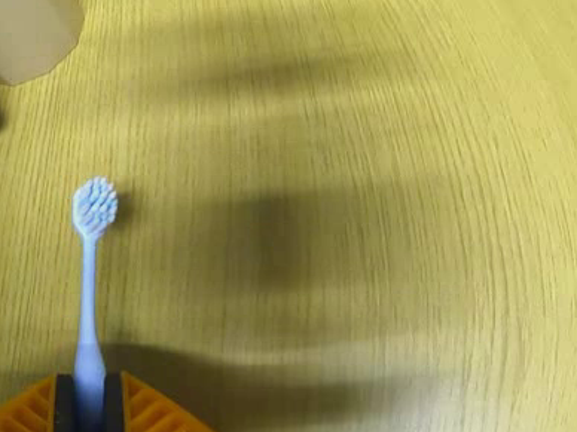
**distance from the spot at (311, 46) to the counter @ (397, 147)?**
Approx. 72 millimeters

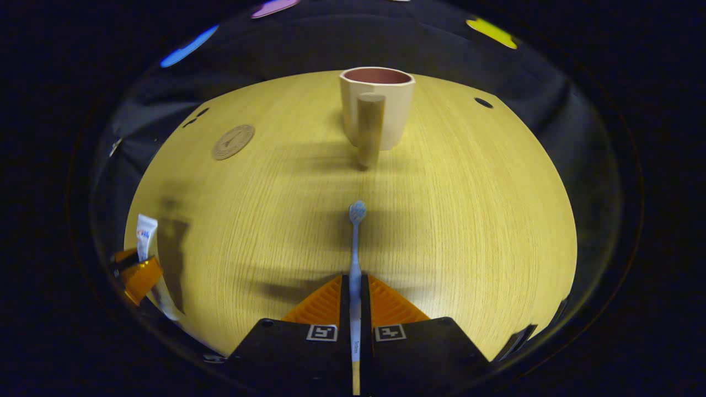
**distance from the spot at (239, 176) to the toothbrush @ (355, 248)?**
Approx. 190 millimeters

